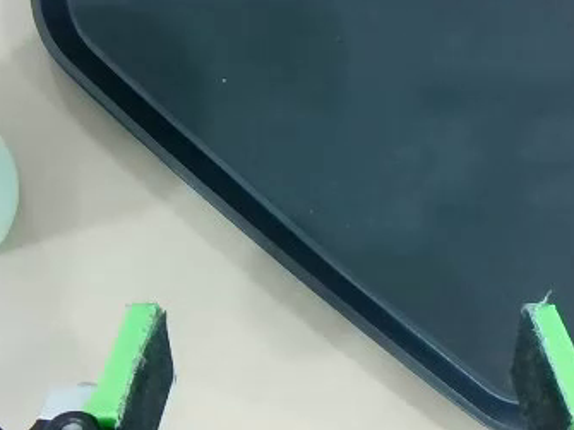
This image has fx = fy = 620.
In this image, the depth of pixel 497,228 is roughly 10.7 inches.
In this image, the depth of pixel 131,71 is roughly 10.1 inches.
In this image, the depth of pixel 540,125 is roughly 10.8 inches.
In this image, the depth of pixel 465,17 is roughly 10.7 inches.
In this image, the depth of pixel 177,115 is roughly 10.2 inches.
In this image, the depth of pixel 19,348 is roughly 10.0 inches.
